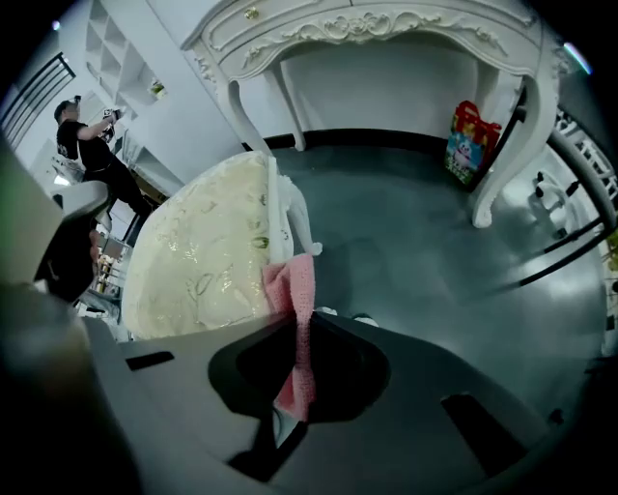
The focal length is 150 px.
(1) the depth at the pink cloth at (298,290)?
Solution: 0.103 m.
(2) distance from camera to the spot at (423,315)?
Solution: 0.346 m.
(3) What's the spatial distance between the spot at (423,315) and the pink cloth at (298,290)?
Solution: 0.480 m.
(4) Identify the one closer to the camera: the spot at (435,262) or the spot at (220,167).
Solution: The spot at (220,167).
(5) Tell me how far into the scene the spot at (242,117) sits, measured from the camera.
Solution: 0.423 m.
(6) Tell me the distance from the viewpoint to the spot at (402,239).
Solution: 0.469 m.
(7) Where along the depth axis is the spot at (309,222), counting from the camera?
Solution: 0.618 m.
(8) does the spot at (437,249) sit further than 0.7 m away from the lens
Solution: No.
